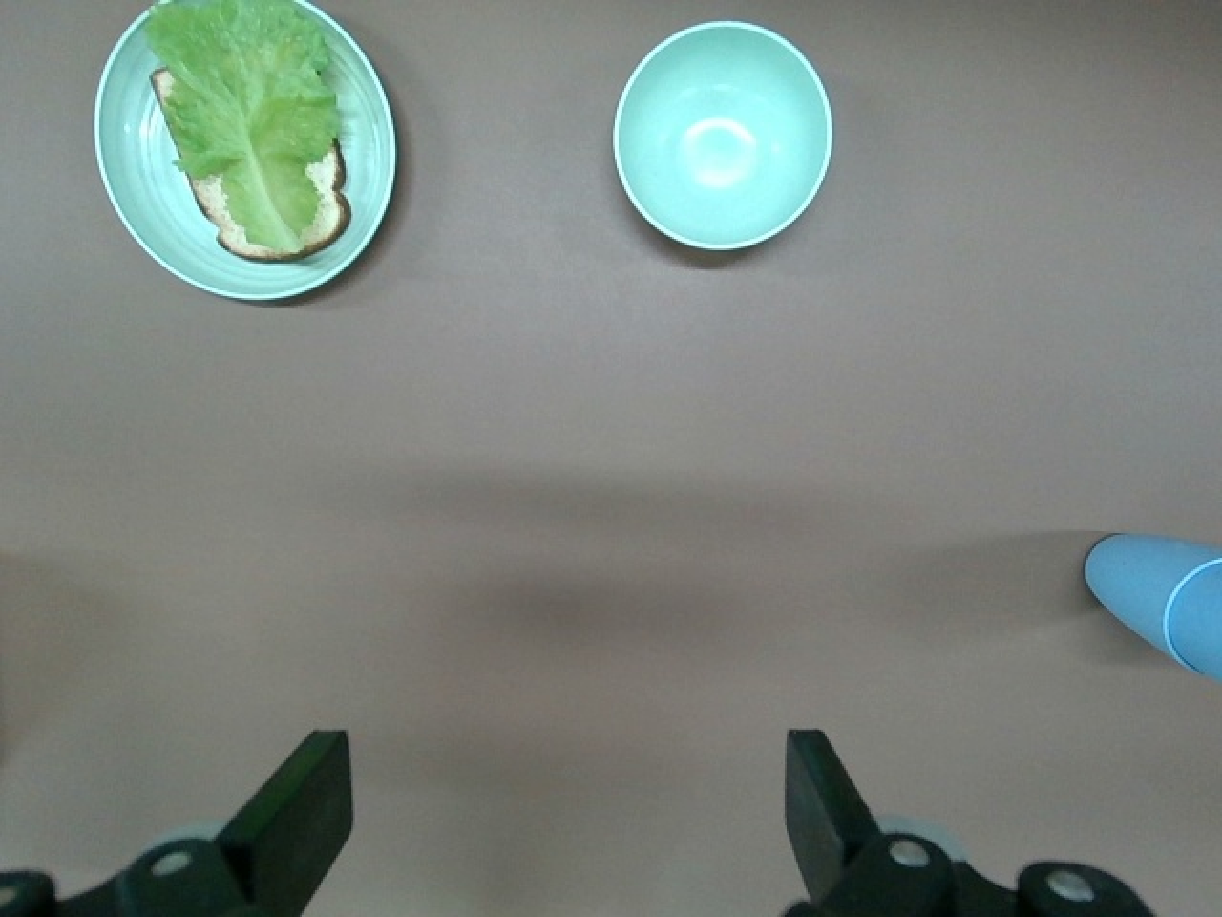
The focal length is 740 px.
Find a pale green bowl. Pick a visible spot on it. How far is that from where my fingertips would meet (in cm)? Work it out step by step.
Where the fingertips would meet: pixel (570, 746), depth ≈ 16.4 cm
Pale green bowl: pixel (722, 115), depth ≈ 49.0 cm
Forward = object depth − fingertip depth = 49.0 − 16.4 = 32.6 cm
Right of the fingertips ≈ 8.1 cm
Down from the fingertips ≈ -29.6 cm
Straight-line distance = √(forward² + right² + down²) = √(32.6² + 8.1² + (-29.6)²) = 44.8 cm
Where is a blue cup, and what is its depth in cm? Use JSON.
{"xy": [1159, 583], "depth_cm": 46.8}
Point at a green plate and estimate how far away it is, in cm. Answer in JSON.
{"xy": [146, 186], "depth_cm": 50.1}
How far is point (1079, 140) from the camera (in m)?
0.503
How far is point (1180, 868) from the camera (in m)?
0.597
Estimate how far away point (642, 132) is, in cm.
48.1
